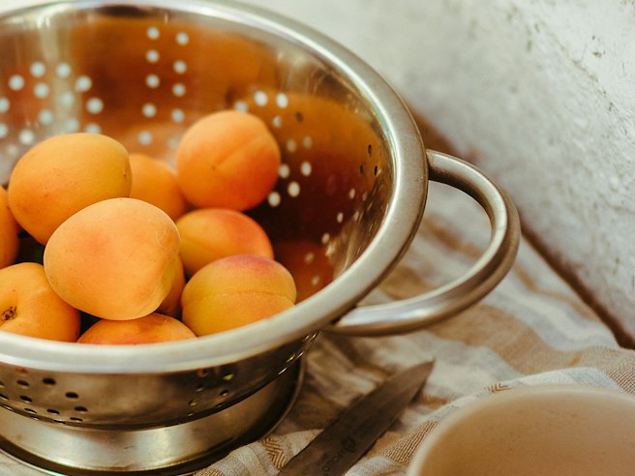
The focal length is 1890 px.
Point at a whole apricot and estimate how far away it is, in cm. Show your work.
Location: (113, 258)
Edges: (47, 273), (178, 243)
Size in pixels = sqrt((178 - 47)^2 + (273 - 243)^2) = 134 px
Actual size ≈ 4.7 cm
Depth = focal length * actual size / size in pixels = 1890 * 4.7 / 134 = 66.3 cm
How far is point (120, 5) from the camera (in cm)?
78.0
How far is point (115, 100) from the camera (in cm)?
80.5
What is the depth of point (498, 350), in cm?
74.4
